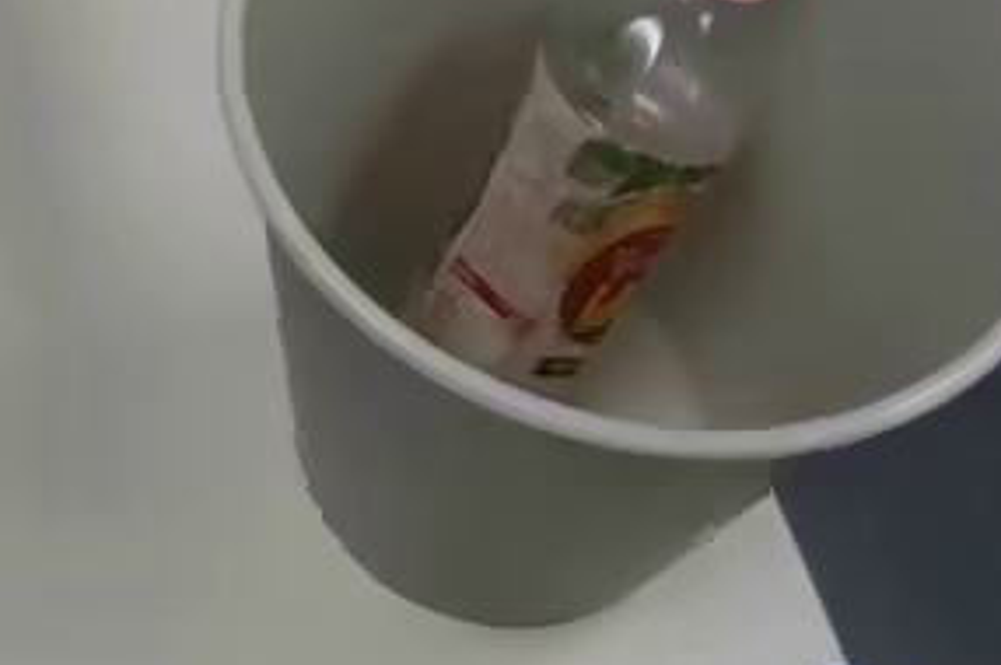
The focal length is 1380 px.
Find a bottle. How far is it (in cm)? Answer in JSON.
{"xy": [617, 127], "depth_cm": 40.0}
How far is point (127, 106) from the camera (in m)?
0.592
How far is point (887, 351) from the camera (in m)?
0.376
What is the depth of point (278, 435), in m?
0.525
